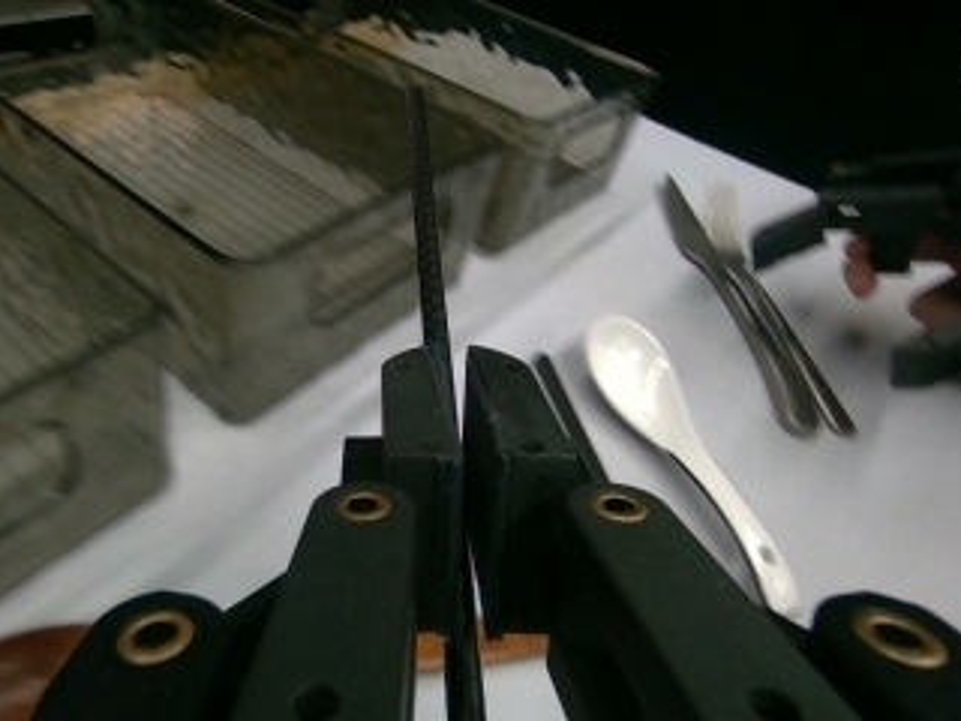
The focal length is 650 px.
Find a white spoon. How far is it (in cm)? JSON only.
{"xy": [629, 368], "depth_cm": 28.7}
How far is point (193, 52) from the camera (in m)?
0.41
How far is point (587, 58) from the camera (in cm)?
42.0
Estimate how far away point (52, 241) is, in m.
0.20
